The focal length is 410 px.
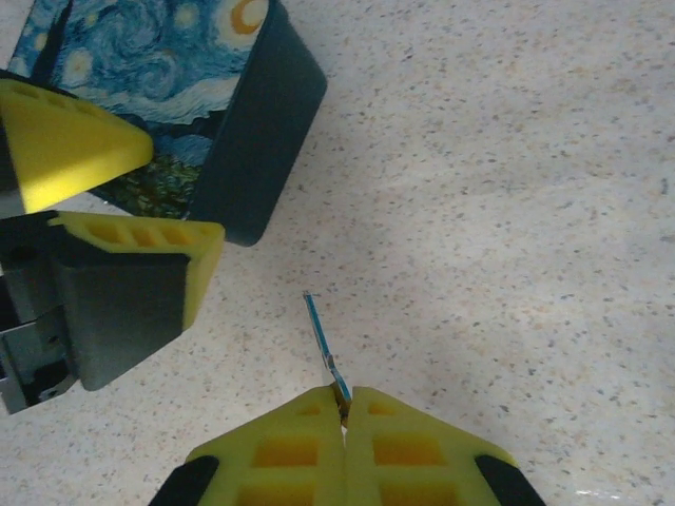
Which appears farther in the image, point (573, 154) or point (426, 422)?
point (573, 154)

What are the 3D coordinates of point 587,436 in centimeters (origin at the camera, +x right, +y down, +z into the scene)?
(11.9, 8.6, 19.4)

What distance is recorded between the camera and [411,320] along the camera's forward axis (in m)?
0.23

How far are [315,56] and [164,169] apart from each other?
0.13 metres

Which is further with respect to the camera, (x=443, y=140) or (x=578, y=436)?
(x=443, y=140)

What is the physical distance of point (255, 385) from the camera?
0.26 metres

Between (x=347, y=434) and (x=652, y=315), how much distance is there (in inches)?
7.47

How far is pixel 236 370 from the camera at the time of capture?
26.0 cm

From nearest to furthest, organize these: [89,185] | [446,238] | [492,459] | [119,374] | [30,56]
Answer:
[492,459]
[119,374]
[89,185]
[446,238]
[30,56]

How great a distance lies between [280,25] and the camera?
0.20m

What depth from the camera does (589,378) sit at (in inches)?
7.76

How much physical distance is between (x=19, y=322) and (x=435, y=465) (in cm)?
11.1

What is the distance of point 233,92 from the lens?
0.635ft

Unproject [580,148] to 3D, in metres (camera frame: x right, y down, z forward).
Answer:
(0.124, -0.056, 0.211)

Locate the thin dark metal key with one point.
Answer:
(320, 335)

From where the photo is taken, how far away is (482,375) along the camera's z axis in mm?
213

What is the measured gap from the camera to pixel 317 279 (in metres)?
0.25

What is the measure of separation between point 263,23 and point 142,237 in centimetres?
12.2
